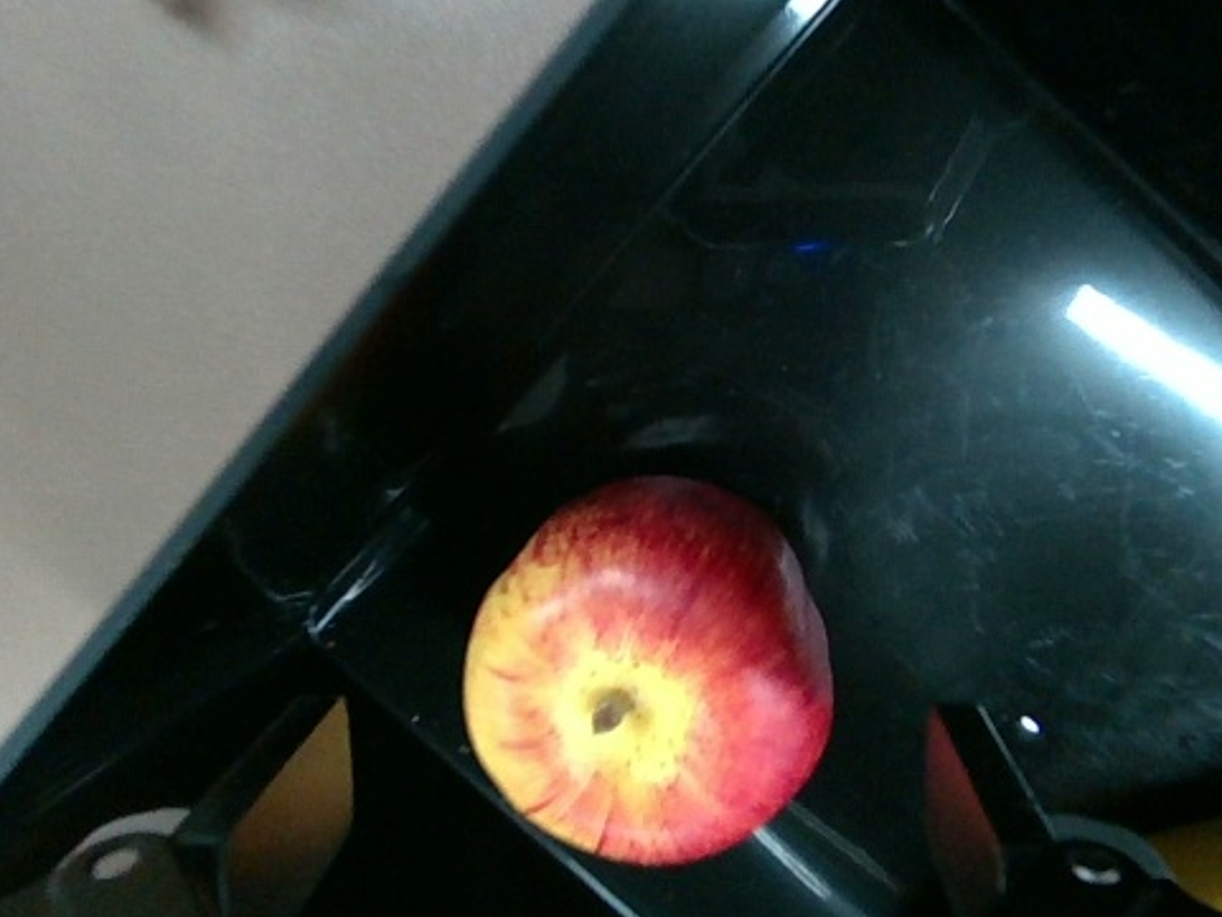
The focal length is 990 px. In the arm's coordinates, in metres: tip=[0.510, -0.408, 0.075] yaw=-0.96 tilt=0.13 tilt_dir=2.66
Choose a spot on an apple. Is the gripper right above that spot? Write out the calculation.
Apple: pixel (649, 674)
Going straight down, the gripper lands at: (647, 729)
Error right in the picture ≈ 0.001 m
Error up in the picture ≈ 0.010 m
Picture right, in the arm's axes = (cos(yaw), sin(yaw)) = (cos(-0.96), sin(-0.96)) = (0.574, -0.819)
Picture up, in the arm's axes = (-sin(yaw), cos(yaw)) = (0.819, 0.574)
Move = error right × picture right + error up × picture up = 0.001 × (0.574, -0.819) + 0.010 × (0.819, 0.574) = (0.009, 0.005) m
Goal = tip + move = (0.510, -0.408) + (0.009, 0.005) = (0.519, -0.403) m
Length of the move = √(0.009² + 0.005²) = 0.010 m
Lined up (within 0.02 m)? 0.010 < 0.02, so yes
